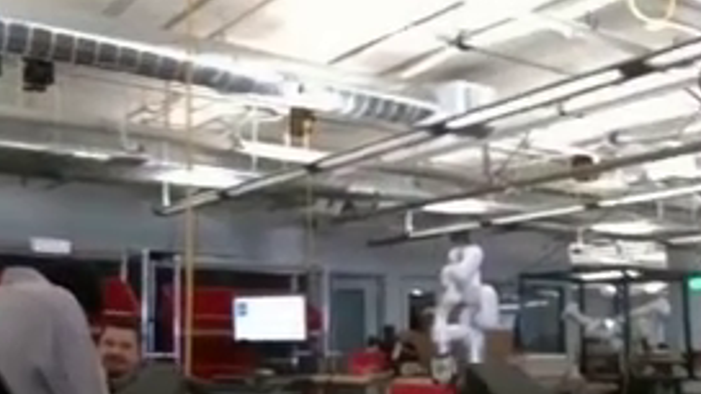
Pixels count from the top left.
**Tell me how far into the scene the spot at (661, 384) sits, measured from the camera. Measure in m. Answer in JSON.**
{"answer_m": 5.40}

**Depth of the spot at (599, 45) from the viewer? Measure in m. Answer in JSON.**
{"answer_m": 4.77}

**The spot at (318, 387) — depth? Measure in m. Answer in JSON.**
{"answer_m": 3.70}

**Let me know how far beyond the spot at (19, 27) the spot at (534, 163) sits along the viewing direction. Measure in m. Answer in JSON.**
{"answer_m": 1.98}

